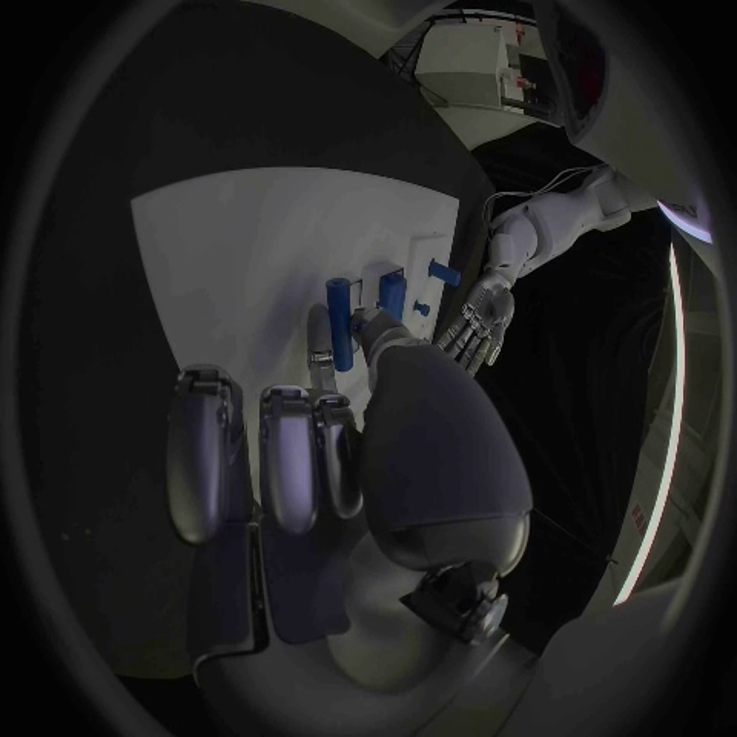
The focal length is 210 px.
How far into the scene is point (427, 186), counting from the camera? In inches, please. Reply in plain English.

Close to 8.2 inches.

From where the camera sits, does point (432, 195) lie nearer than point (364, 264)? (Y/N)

N

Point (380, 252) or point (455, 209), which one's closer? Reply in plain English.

The closer one is point (380, 252).

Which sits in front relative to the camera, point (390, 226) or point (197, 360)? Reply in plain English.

Point (197, 360) is in front.

